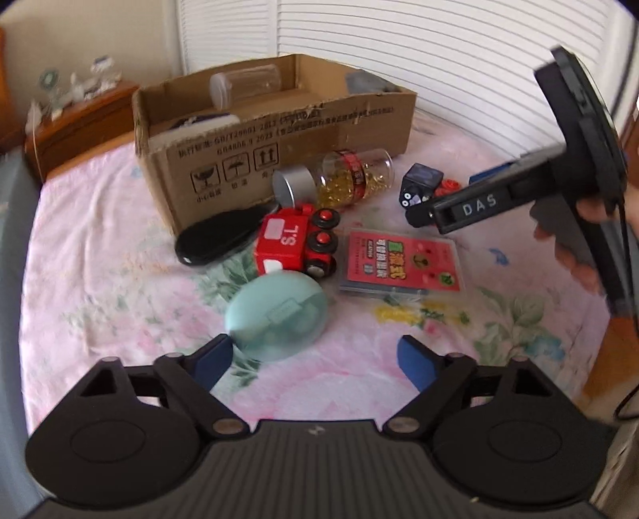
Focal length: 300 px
the spot at 465,48 camera range = 14.4 in.
the spot at 505,274 distance from viewpoint = 8.0 in.
the spot at 206,163 distance to camera = 7.2 in.
